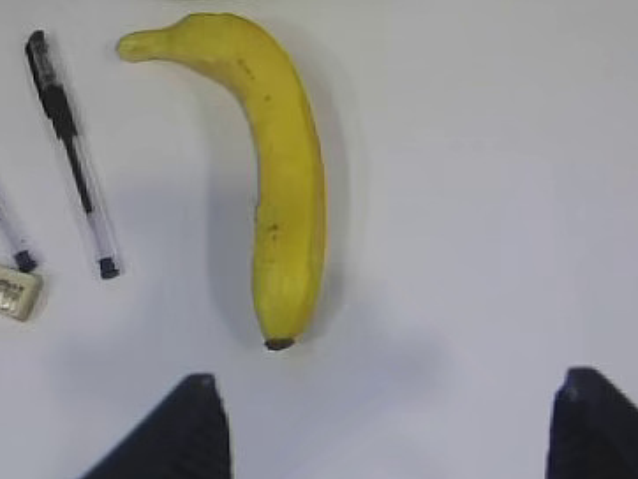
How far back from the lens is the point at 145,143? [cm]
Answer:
47.0
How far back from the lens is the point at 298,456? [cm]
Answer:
41.1
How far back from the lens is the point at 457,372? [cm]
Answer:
41.8
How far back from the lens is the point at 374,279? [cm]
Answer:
43.7
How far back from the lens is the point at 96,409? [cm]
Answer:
42.5
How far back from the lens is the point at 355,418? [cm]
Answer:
41.5
